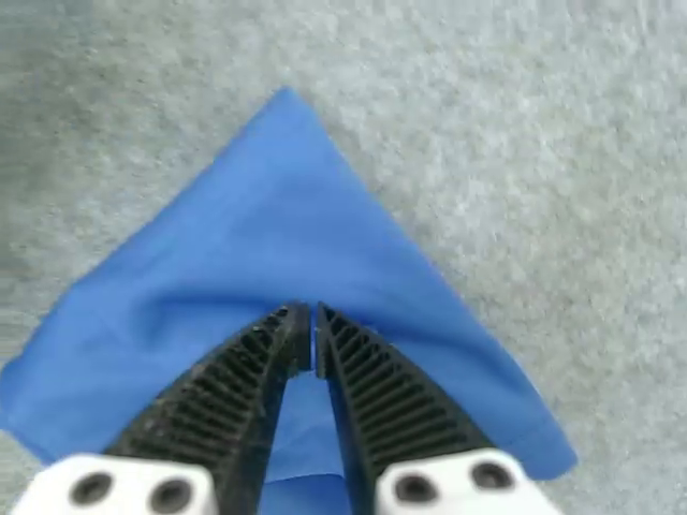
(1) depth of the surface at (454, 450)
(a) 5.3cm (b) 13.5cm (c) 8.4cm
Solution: c
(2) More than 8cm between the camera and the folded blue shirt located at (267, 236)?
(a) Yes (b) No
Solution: a
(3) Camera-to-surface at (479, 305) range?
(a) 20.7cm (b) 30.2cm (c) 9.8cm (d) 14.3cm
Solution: a
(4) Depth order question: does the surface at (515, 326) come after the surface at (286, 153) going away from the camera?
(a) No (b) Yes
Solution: b
